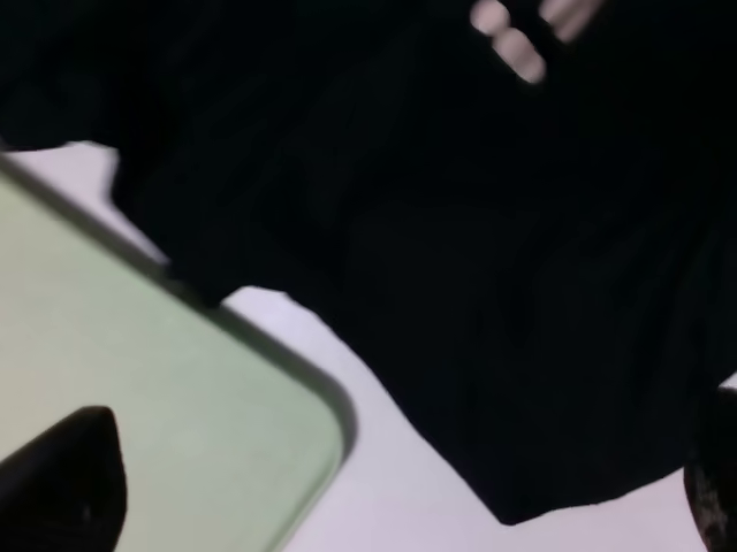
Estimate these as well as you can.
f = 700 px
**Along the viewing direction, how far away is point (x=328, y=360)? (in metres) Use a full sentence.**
Along the camera's viewing axis, point (x=328, y=360) is 0.365 metres out.

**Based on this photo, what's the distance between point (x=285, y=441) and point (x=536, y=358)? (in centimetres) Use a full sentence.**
In the real scene, point (x=285, y=441) and point (x=536, y=358) are separated by 14.0 centimetres, point to point.

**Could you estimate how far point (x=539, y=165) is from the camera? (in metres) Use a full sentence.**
Seen from the camera, point (x=539, y=165) lies at a depth of 0.322 metres.

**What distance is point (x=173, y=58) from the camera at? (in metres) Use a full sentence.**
Looking through the camera, point (x=173, y=58) is about 0.325 metres away.

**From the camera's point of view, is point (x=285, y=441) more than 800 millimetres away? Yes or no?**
no

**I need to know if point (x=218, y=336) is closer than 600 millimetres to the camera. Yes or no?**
yes

